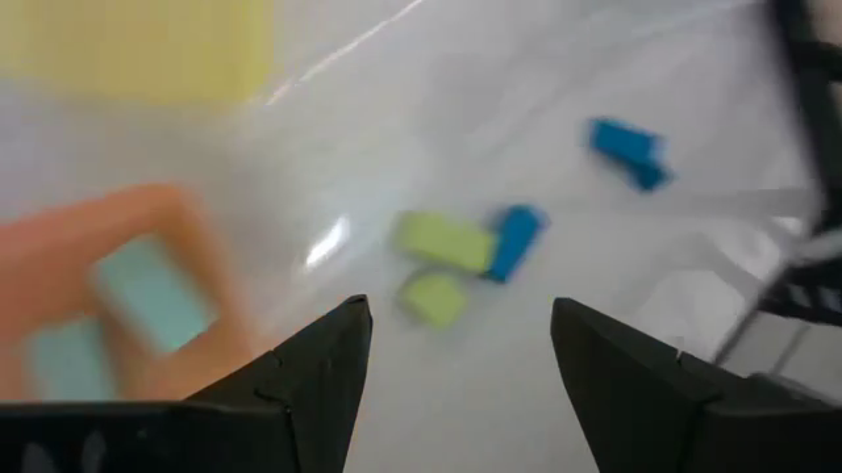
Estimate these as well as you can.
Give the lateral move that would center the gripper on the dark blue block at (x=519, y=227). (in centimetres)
Right by 6 cm.
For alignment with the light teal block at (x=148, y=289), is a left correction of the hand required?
Yep.
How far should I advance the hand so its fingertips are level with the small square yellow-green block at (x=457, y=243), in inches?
Approximately 7 in.
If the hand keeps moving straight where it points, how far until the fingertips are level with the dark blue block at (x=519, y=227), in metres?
Approximately 0.21 m.
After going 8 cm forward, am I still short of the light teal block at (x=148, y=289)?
Yep.
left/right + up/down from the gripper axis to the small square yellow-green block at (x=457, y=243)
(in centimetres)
Right by 1 cm, down by 5 cm.
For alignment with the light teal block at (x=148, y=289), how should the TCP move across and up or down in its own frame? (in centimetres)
Left by 15 cm, down by 4 cm.
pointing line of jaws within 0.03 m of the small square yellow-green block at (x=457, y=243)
Nope.
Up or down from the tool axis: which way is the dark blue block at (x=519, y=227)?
Down.
